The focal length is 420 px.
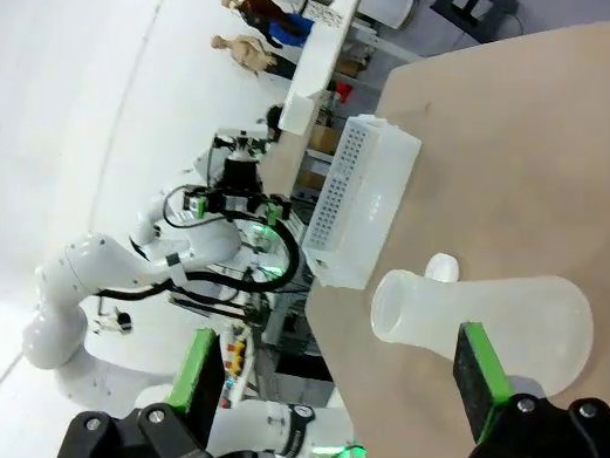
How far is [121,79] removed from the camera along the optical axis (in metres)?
4.38

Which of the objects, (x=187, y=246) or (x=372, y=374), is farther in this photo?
(x=187, y=246)

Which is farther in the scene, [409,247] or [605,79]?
[409,247]

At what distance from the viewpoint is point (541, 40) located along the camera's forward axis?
413 mm

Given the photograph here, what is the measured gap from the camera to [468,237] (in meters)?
0.47

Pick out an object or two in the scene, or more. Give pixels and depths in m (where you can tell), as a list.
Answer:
- frosted white conical flask (498, 322): 0.255 m
- small white disc cap (441, 267): 0.496 m
- white mesh basket (357, 206)

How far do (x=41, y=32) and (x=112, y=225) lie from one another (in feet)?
8.50

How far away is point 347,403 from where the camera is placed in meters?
0.64

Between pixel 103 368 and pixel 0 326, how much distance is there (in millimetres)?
4149

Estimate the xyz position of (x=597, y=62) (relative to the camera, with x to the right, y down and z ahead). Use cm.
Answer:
(28.7, -16.3, 32.2)

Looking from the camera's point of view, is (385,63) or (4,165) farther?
(4,165)

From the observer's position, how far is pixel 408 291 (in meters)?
0.25

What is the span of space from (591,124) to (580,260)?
0.428ft

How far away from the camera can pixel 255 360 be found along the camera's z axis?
78.54 inches

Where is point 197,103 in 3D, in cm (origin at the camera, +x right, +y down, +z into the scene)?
(-124.6, -142.8, 460.6)

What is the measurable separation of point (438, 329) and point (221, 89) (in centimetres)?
478.2

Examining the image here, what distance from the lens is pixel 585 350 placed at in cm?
26.5

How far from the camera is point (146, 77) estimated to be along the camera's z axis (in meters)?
4.43
